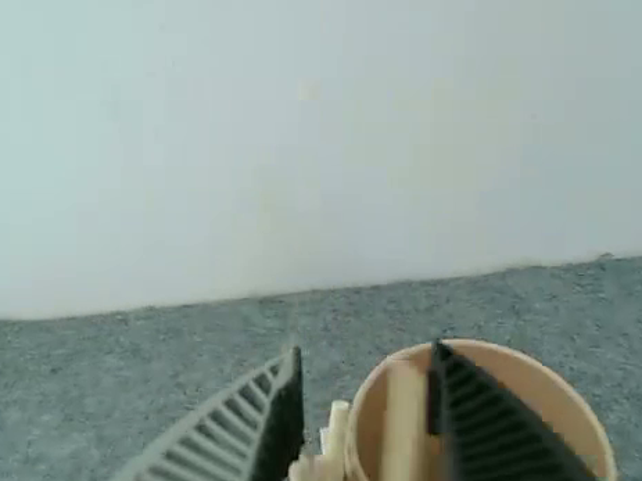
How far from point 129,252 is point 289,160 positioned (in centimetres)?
13.5

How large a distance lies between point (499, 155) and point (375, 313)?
15.5 cm

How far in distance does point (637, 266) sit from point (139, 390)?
0.422 m

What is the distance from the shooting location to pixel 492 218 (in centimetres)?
51.0

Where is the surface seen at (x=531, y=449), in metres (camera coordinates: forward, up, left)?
(0.092, -0.032, -0.032)

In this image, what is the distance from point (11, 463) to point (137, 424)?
6.8cm

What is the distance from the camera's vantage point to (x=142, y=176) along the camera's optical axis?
0.436 meters

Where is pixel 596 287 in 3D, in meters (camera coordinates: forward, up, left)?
(0.511, -0.039, -0.231)

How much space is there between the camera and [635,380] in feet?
1.392

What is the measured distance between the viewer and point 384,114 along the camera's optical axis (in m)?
0.438

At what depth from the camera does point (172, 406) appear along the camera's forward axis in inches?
15.63

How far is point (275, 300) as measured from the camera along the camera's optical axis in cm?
48.9

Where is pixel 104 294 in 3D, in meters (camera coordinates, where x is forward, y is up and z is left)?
(0.478, -0.040, 0.161)

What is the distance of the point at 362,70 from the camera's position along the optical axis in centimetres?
41.7

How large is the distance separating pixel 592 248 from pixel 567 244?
0.096 ft

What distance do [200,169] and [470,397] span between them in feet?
1.178

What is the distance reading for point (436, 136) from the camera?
0.455m

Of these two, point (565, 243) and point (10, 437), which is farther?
point (565, 243)

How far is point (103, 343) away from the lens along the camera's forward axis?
44.2cm

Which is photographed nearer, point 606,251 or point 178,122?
point 178,122
